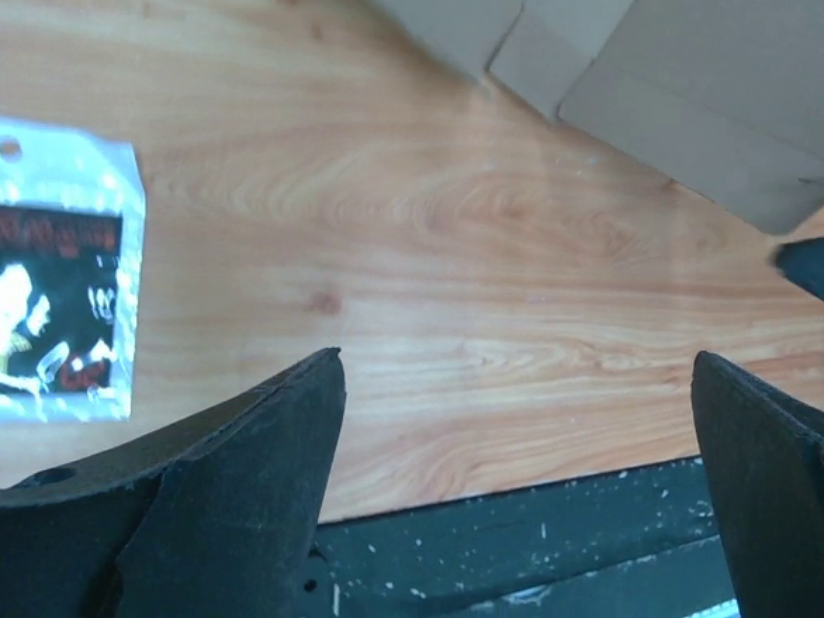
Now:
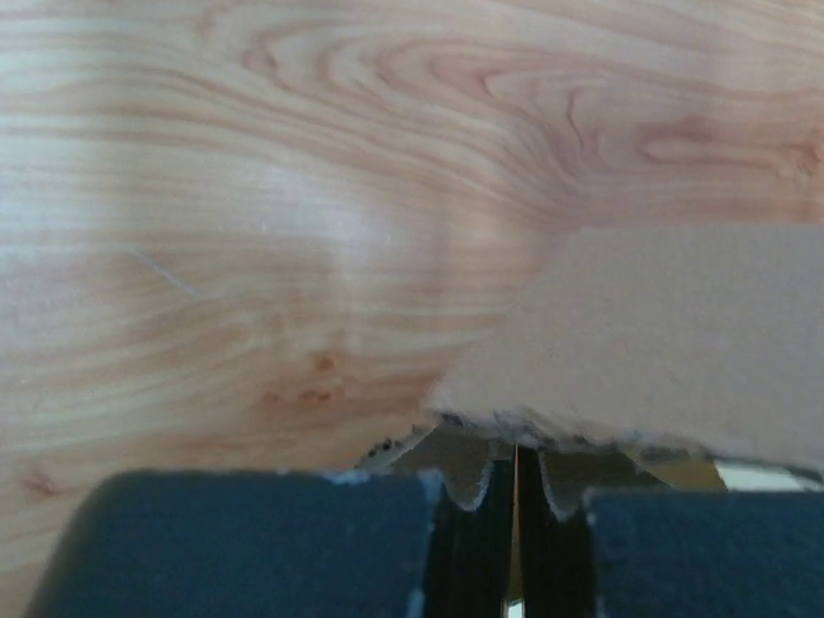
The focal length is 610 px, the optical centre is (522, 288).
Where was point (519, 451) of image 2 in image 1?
on the gripper
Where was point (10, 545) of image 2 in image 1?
[301, 58]
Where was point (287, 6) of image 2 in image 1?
out of view
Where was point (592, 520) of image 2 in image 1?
on the gripper
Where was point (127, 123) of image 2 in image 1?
out of view
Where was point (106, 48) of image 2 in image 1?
out of view
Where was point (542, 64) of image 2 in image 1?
out of view
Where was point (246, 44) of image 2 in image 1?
out of view
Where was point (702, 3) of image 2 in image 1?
out of view
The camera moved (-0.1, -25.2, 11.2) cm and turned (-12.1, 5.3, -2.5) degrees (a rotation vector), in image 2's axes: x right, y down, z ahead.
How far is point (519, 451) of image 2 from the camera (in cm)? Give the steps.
Match in image 1: it moves with the camera, so can't triangulate
Estimated depth: about 8.8 cm
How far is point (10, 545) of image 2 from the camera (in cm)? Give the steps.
Match in image 1: (301, 58)
Lens distortion: small
With the camera's turn undone = (301, 58) rotated by (12.1, -5.3, 2.5) degrees = (219, -131)
Disparity in y = -131 - 545 = -676 px
Pixels from centre = -131 - 288 = -419 px
Depth = (focal length * move down - pixels from centre * move ahead) / disparity = (610 * (-25.2) - (-419) * 11.2) / (-676) = (-15372 - (-4692.8)) / (-676) = -10679.2 / (-676) = 15.8 cm
